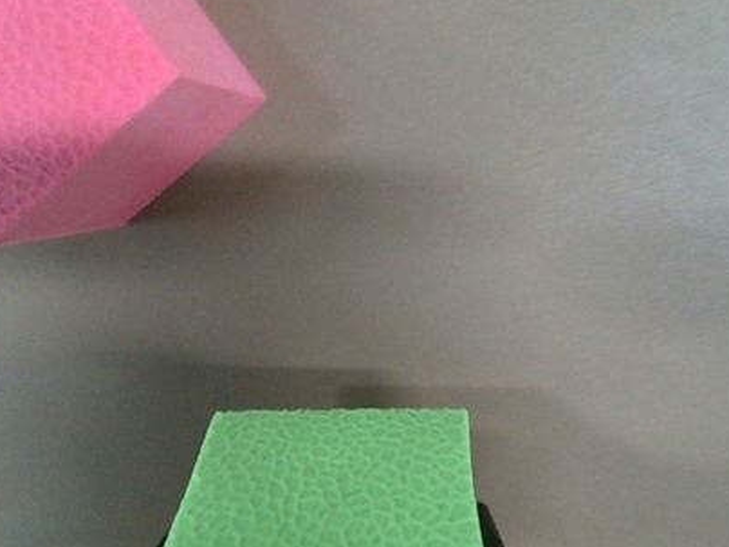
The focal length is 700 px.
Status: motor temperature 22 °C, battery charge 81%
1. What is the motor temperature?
22 °C
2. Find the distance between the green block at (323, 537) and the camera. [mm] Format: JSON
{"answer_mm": 126}
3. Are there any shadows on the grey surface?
Yes, soft shadows
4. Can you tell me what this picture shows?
It shows part of a pink block and part of a green block, both with a pebbly texture, over a plain grey surface.
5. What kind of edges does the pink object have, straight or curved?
The pink object has straight edges that meet at corners.
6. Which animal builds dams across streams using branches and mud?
The beaver
